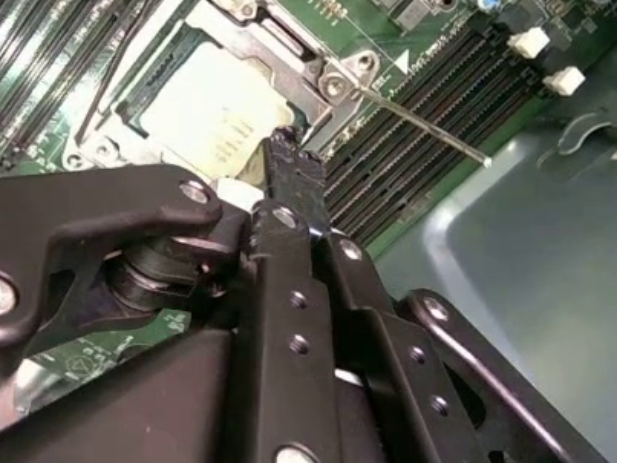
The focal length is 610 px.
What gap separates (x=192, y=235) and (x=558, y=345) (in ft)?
0.388

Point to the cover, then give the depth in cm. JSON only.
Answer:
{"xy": [256, 16], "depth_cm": 19.4}

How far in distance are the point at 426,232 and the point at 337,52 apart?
80mm

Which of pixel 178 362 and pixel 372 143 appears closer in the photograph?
pixel 178 362

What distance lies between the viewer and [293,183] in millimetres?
157

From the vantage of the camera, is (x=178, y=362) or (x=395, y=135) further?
(x=395, y=135)

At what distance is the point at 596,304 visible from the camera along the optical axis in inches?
7.08

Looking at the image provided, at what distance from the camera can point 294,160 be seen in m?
0.167

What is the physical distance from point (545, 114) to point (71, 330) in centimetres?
18.9

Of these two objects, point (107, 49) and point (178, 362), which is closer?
point (178, 362)

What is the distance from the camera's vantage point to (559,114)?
227 mm

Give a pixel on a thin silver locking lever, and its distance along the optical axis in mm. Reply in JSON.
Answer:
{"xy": [424, 128], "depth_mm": 222}

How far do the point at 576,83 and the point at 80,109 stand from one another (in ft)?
0.545

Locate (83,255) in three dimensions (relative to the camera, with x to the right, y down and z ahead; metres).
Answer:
(-0.035, 0.004, 0.092)

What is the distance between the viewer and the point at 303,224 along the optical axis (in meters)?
0.131

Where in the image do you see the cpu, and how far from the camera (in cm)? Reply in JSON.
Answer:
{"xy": [208, 108], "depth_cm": 20.2}

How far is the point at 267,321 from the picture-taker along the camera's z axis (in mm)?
88

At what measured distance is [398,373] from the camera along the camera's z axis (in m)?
0.091

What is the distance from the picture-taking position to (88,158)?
0.687 feet

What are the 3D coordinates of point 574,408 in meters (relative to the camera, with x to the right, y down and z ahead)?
(0.068, 0.045, 0.166)
